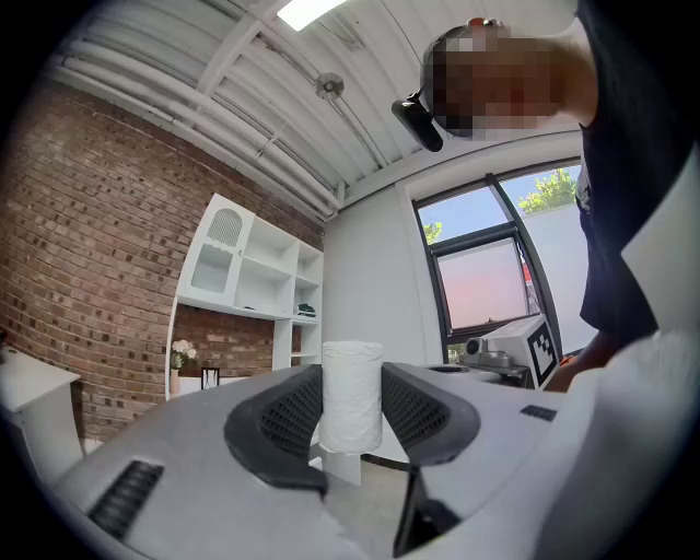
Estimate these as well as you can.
From the surface at column 466, row 160 to the surface at column 283, row 252 it is 2.10 meters.
In this image, the depth of the surface at column 423, row 178 is roughly 1.56 meters.
The photo places the surface at column 328, row 269 at a depth of 1.89 meters.
